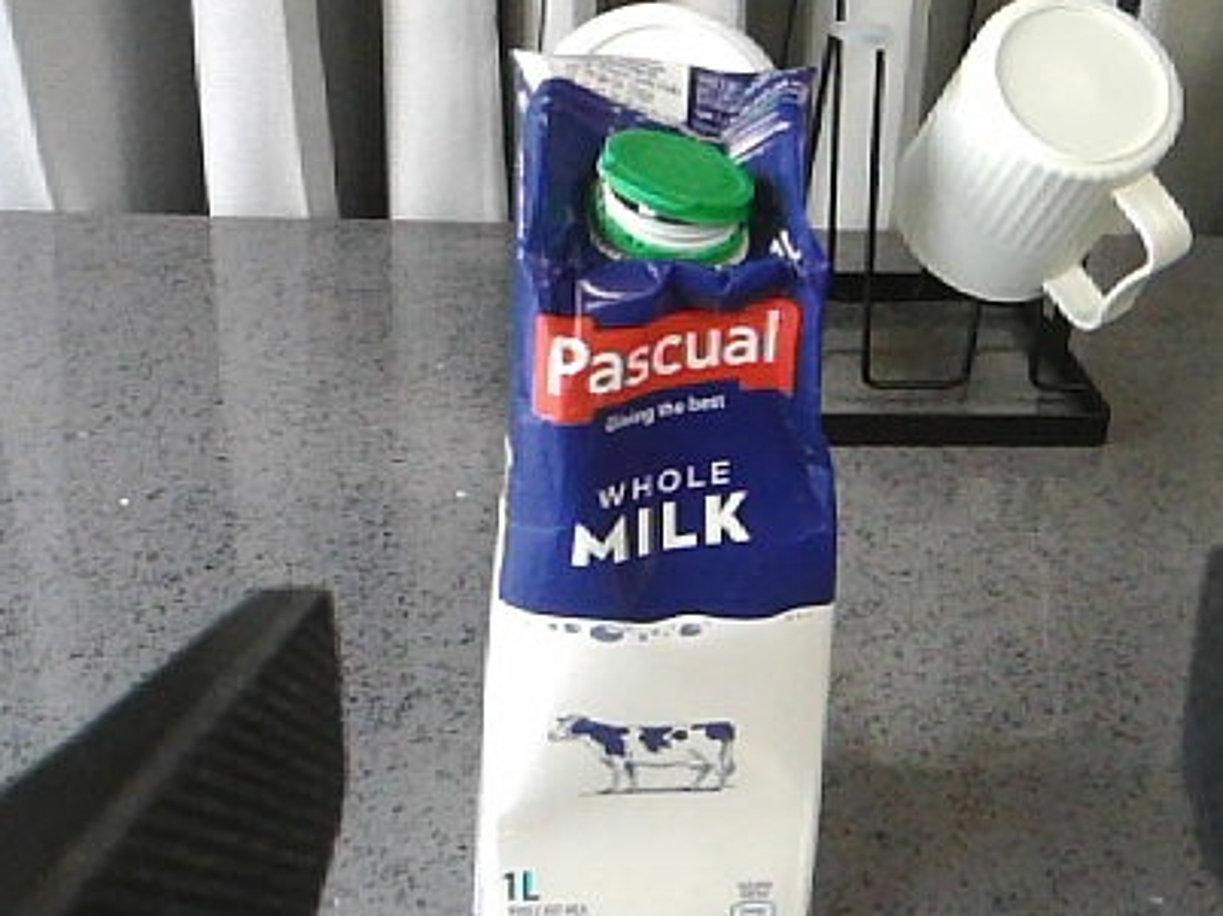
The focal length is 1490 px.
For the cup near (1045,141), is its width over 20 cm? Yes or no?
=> no
